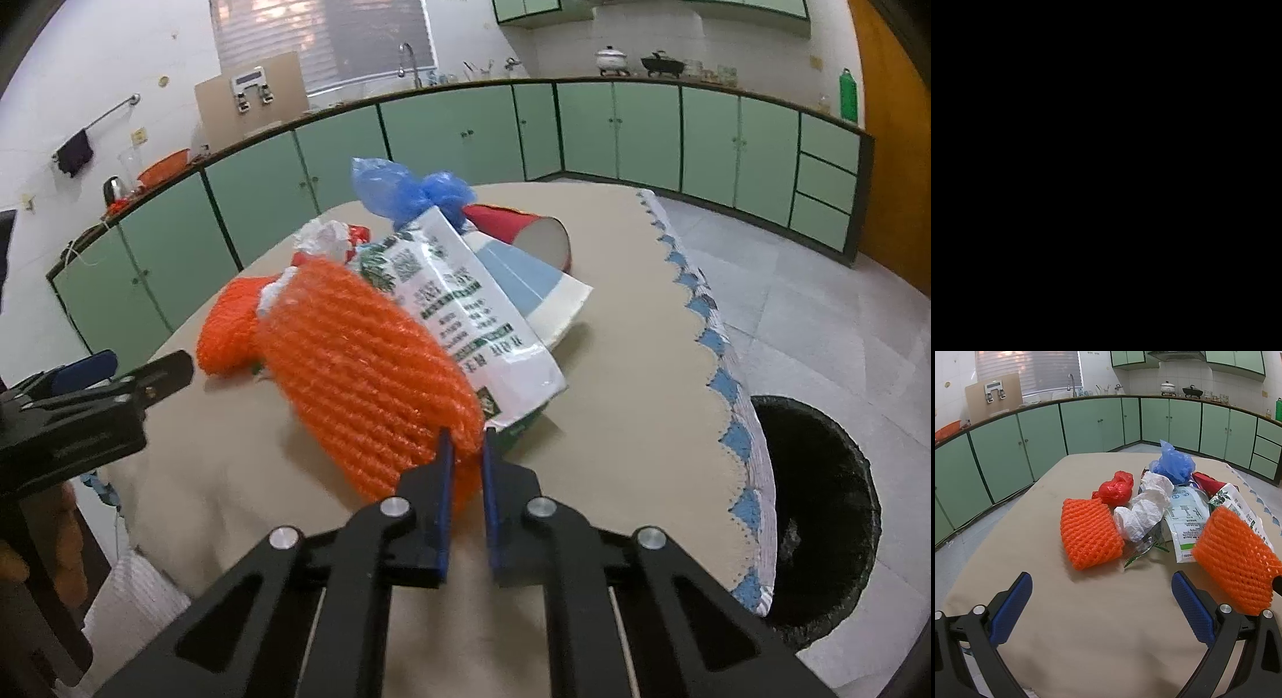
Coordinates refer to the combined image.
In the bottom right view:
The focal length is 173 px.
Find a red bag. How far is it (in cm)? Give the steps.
Pixel: (1116, 488)
Opposite edges: (1107, 481), (1126, 503)
Size in the image = √((1126 - 1107)² + (503 - 481)²) = 29 px
Real size ≈ 4.7 cm
Distance from the camera = focal length × real size / size in the image = 173 × 4.7 / 29 = 28.0 cm
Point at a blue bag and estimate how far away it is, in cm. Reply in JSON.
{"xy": [1174, 465], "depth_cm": 23.9}
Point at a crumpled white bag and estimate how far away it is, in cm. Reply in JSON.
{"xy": [1144, 511], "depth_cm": 19.6}
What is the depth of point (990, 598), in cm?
17.3
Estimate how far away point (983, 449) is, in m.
1.015
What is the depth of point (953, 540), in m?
1.057
